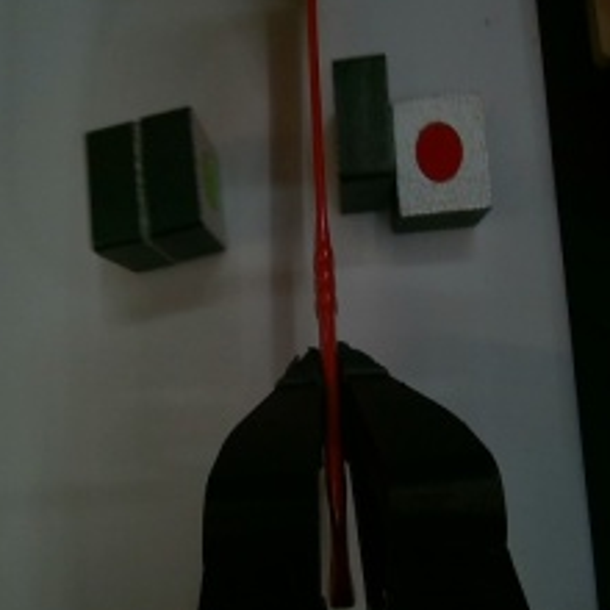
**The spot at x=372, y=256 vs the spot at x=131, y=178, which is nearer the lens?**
The spot at x=131, y=178

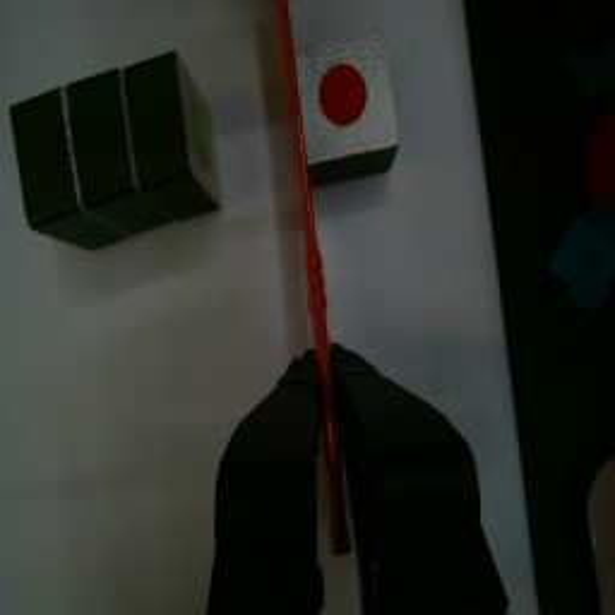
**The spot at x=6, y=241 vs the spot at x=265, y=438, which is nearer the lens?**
The spot at x=265, y=438

